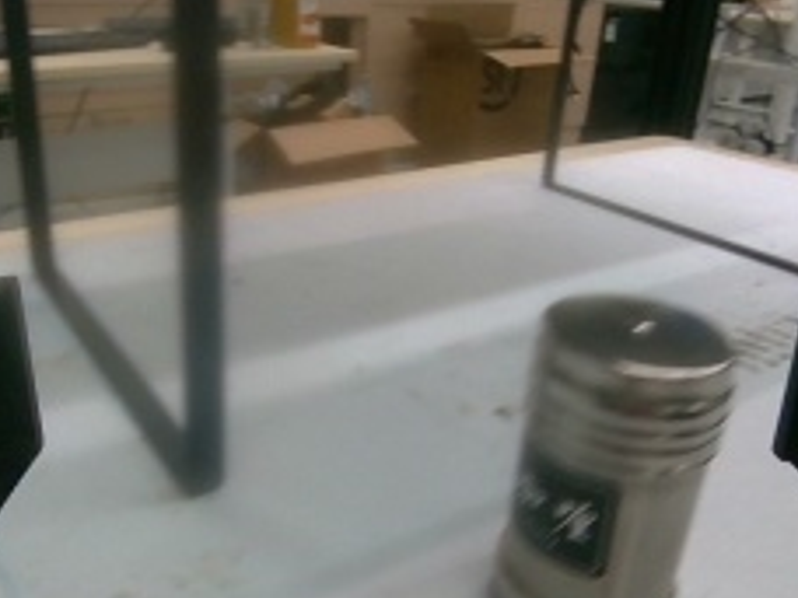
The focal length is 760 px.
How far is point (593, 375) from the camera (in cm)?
15.1
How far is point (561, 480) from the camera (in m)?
0.16
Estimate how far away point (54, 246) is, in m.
0.41
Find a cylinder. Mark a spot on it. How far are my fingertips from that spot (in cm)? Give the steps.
Where the fingertips would meet: pixel (394, 327), depth ≈ 11.4 cm
Cylinder: pixel (614, 477), depth ≈ 15.4 cm
Ahead = object depth − fingertip depth = 15.4 − 11.4 = 4.0 cm
Right of the fingertips ≈ 4.8 cm
Down from the fingertips ≈ 3.3 cm
Straight-line distance = √(ahead² + right² + down²) = √(4.0² + 4.8² + 3.3²) = 7.1 cm
